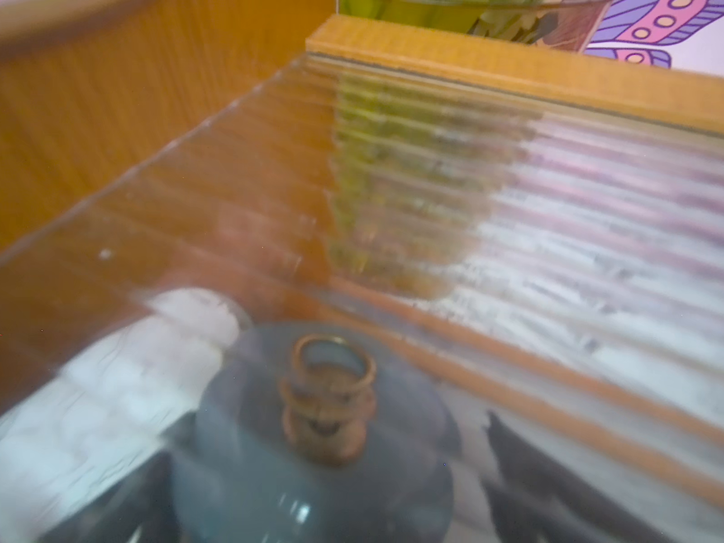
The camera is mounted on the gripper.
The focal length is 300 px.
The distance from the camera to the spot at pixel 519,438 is 16.9 cm.
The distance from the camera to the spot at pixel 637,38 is 31.0 cm.
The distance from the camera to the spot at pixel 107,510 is 6.0 cm.
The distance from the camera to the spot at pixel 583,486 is 16.1 cm.
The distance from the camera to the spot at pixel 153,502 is 6.9 cm.
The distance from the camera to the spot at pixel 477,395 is 13.6 cm.
